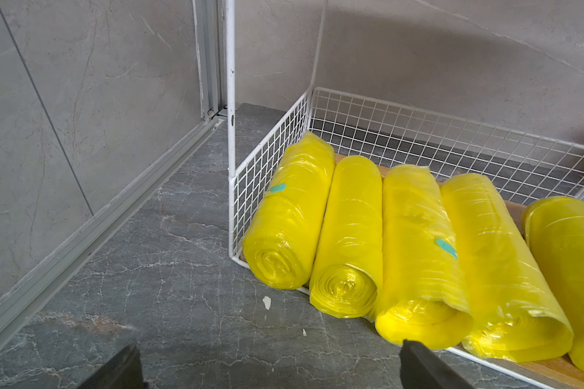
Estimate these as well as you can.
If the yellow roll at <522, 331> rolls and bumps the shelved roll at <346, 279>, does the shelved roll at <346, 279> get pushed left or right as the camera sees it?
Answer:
left
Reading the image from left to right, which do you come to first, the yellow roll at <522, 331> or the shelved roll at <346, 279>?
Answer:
the shelved roll
